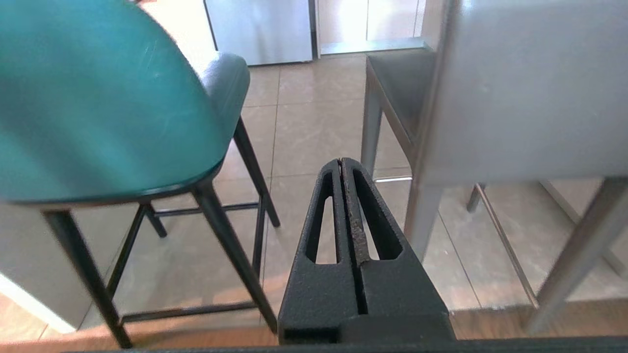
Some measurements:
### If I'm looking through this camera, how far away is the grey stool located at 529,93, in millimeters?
370 millimeters

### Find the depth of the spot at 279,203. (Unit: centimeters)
121.8 centimeters

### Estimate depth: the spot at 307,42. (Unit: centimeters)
208.7 centimeters

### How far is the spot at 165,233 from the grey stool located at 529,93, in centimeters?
112.3 centimeters

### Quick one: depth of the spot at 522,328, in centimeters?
82.3 centimeters

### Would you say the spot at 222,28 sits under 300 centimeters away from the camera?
yes

